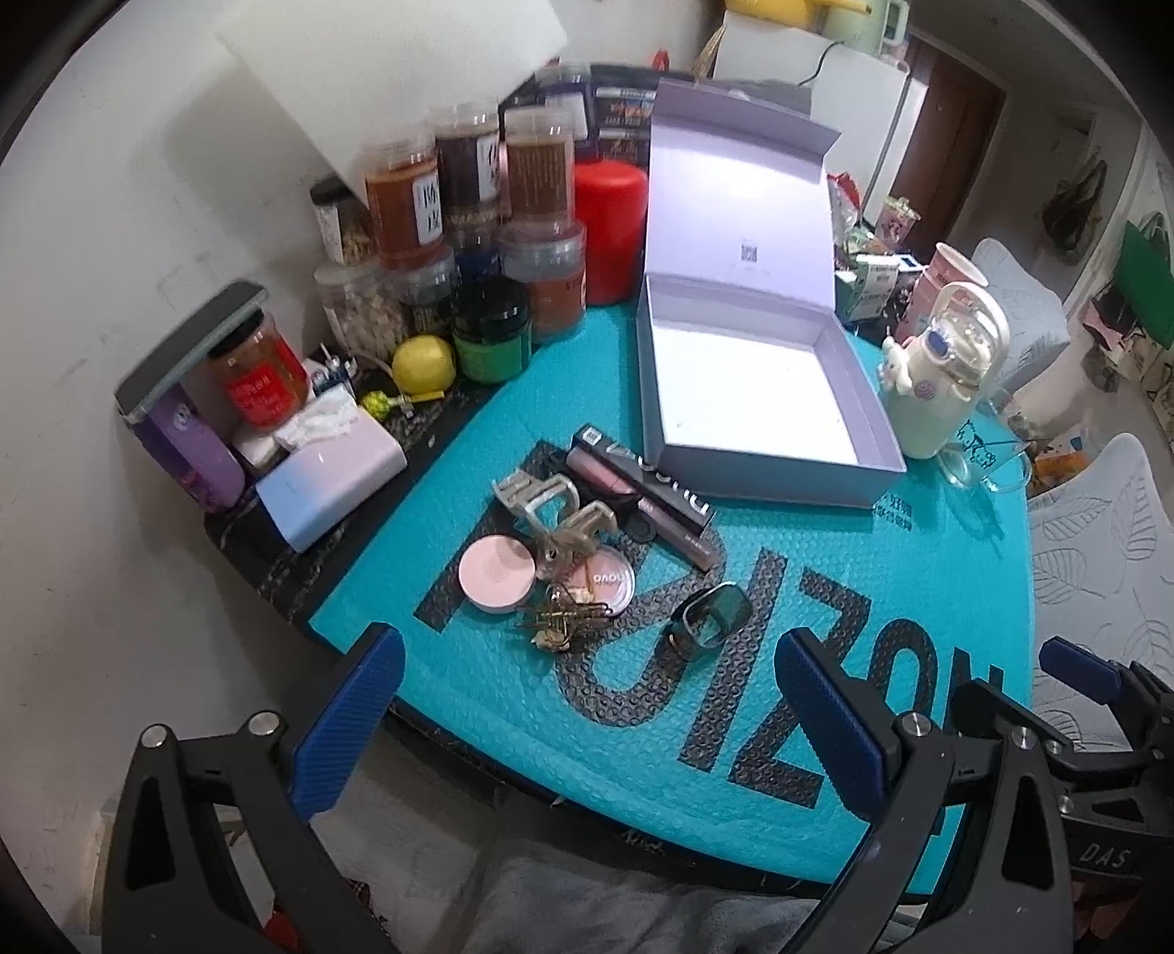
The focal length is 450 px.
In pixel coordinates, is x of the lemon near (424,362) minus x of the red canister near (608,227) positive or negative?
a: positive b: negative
b: negative
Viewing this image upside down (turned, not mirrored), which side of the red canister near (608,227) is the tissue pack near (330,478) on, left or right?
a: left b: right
b: right
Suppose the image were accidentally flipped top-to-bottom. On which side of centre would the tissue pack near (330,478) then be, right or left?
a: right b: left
b: left
